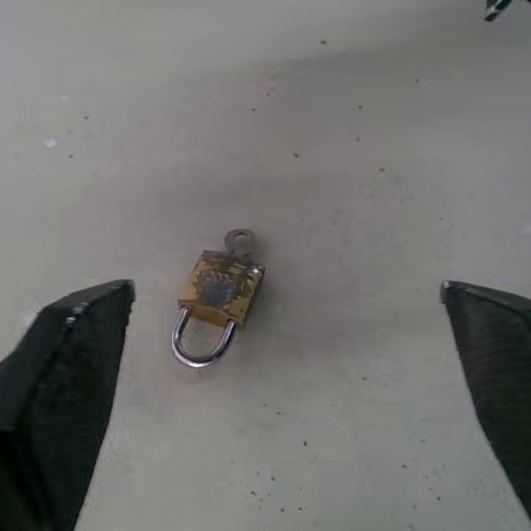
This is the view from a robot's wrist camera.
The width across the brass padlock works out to 2 cm.
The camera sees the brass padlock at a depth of 15 cm.
